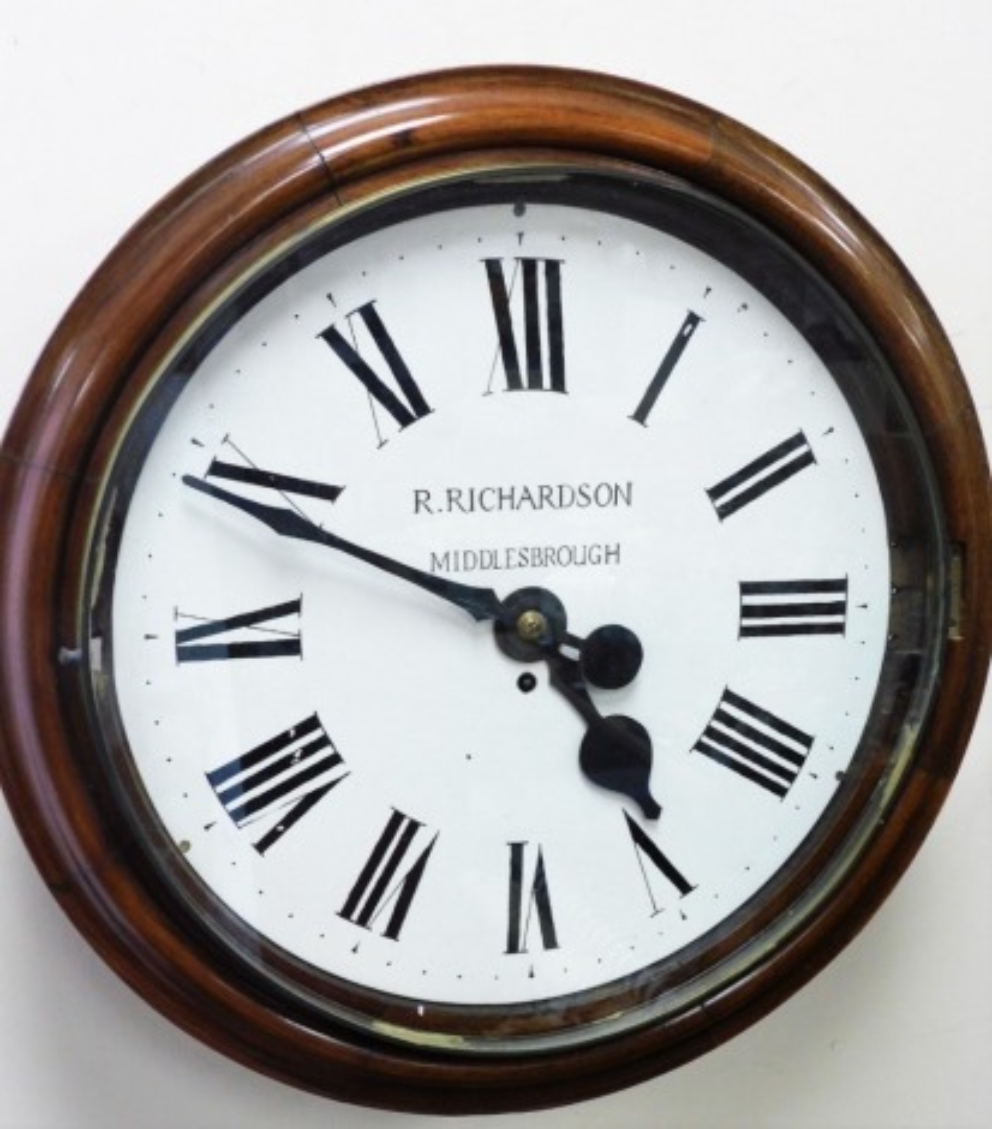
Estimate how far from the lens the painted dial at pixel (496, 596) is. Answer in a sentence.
The painted dial at pixel (496, 596) lies at roughly 101.9 cm from the camera.
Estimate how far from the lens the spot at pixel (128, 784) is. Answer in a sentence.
The spot at pixel (128, 784) lies at roughly 97.2 cm from the camera.
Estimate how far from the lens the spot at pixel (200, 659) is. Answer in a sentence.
The spot at pixel (200, 659) lies at roughly 98.5 cm from the camera.
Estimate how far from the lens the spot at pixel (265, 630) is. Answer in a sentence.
The spot at pixel (265, 630) lies at roughly 99.2 cm from the camera.
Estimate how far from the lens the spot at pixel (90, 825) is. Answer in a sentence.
The spot at pixel (90, 825) lies at roughly 97.0 cm from the camera.
